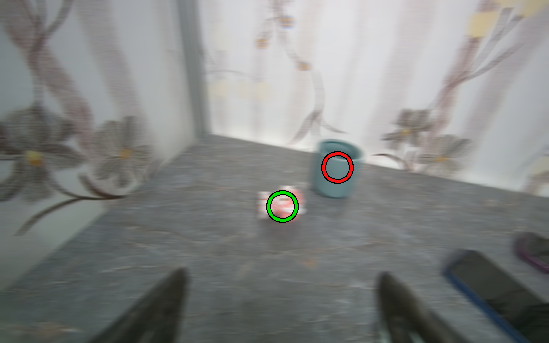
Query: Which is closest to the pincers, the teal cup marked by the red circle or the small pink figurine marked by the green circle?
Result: small pink figurine
